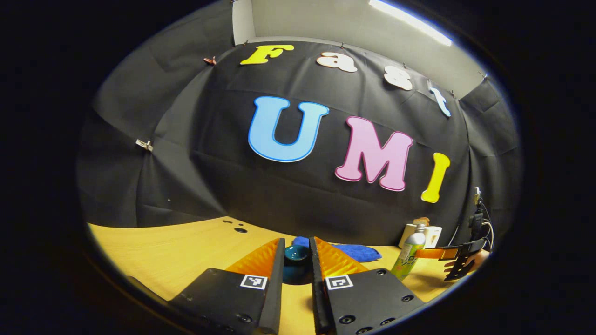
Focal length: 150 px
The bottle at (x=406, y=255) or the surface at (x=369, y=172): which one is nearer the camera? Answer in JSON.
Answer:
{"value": "bottle at (x=406, y=255)"}
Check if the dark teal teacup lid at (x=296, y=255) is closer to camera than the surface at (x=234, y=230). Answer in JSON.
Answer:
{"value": true}
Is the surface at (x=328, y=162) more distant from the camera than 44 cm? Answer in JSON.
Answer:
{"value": true}
